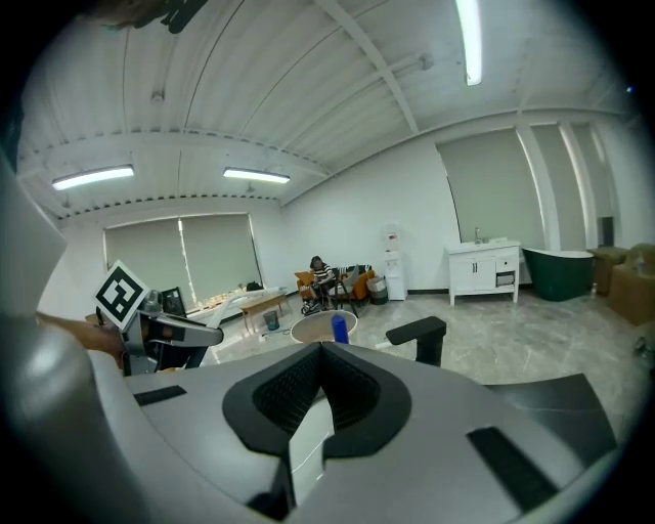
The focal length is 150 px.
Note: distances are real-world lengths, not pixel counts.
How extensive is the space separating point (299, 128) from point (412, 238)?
2.364 m

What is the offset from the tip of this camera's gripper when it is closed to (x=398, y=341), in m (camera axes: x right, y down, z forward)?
(0.113, 0.058, 0.094)

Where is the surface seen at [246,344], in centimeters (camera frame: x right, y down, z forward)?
(-110.9, 110.9, 189.1)

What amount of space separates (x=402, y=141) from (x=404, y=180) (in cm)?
70.5

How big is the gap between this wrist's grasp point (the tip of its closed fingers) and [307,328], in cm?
147.6

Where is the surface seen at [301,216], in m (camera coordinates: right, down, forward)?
(-0.606, -1.218, 3.754)

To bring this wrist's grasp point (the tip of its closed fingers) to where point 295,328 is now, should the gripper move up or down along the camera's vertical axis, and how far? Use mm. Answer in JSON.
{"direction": "down", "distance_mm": 518}

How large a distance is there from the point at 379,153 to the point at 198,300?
455.4 cm

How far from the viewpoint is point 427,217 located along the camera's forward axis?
83.77 inches

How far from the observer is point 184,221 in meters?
2.523

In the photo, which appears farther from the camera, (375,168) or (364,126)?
(375,168)

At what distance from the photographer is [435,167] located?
187.0 cm

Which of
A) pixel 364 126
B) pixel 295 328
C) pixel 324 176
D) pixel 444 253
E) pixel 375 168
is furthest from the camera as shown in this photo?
pixel 324 176

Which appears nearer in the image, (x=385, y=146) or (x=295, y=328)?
(x=295, y=328)

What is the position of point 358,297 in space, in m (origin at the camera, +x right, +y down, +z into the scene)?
(0.541, 0.528, 2.471)

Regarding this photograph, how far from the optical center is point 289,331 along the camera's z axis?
2.120m

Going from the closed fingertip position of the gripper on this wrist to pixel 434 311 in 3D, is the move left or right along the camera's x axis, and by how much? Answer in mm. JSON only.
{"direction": "right", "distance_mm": 1433}

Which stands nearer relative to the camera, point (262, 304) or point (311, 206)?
point (262, 304)

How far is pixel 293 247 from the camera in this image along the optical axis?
4140mm

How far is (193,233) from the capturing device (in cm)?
266.7

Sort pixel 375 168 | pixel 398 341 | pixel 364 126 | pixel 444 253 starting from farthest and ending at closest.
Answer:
pixel 375 168 → pixel 444 253 → pixel 364 126 → pixel 398 341

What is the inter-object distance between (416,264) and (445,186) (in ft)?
4.341

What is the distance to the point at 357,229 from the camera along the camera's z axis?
292.8 cm

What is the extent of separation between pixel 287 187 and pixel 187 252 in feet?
8.685

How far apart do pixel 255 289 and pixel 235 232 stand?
55.62 inches

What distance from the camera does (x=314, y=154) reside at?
233.9cm

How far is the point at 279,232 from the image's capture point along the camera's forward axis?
406.2 cm
